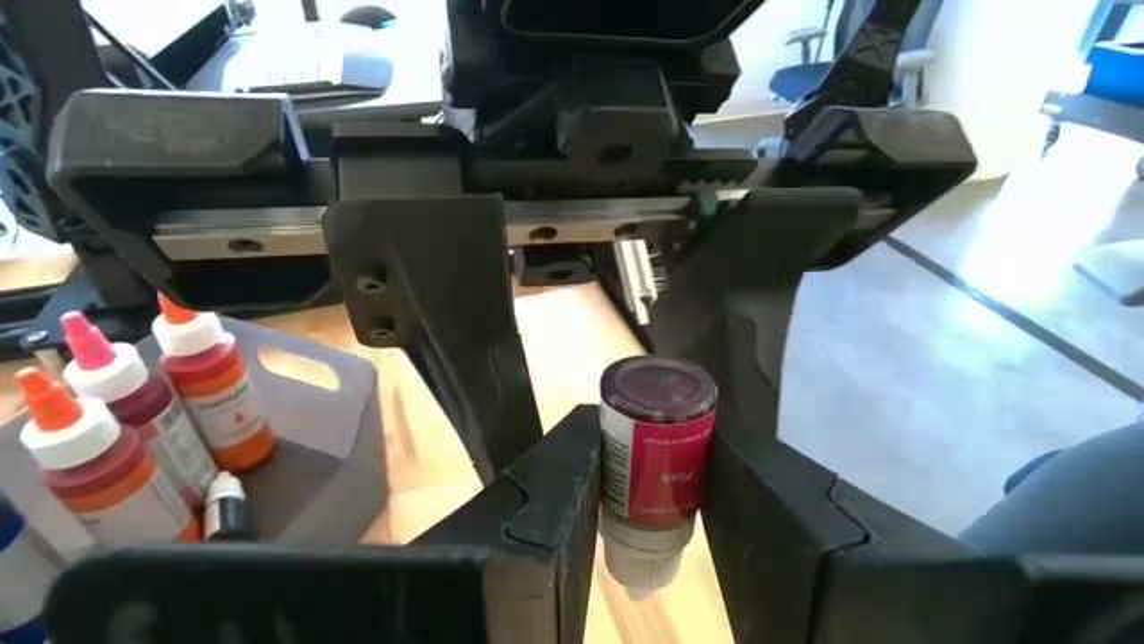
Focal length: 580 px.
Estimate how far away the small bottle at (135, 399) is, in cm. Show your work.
Physical size ≈ 8.6 cm
Edge pixels: (63, 328), (213, 476)
Size in the image = sqrt((213 - 63)^2 + (476 - 328)^2) = 211 px
Depth = focal length * physical size / size in the image = 580 * 8.6 / 211 = 23.6 cm
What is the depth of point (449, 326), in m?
0.120
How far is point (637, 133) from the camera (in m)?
0.125
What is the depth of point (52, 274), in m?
0.495
